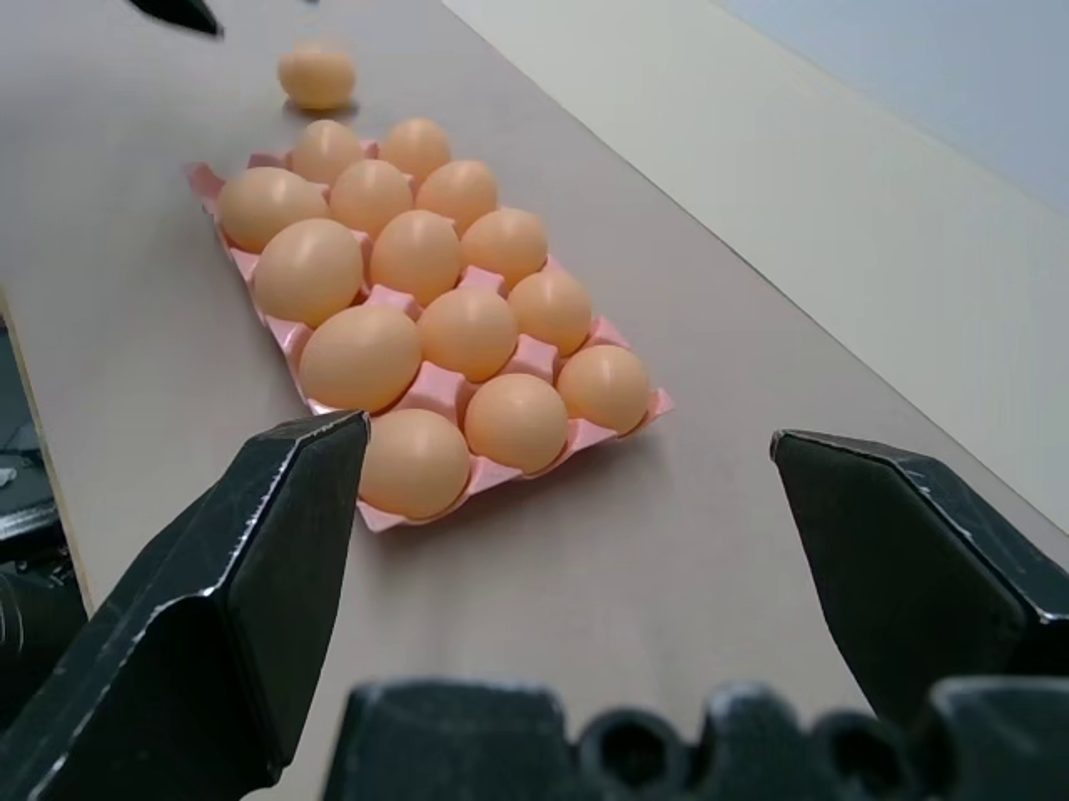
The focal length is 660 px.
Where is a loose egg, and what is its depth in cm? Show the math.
Position in the image: (316, 75)
Endpoints: (279, 81), (354, 81)
Span in pixels = 354 − 279 = 75 px
True span ≈ 4.7 cm
Depth = focal length × true span / span in pixels = 660 × 4.7 / 75 = 41.4 cm
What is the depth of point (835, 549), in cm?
8.5
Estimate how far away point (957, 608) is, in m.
0.063
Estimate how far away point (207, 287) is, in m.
0.309
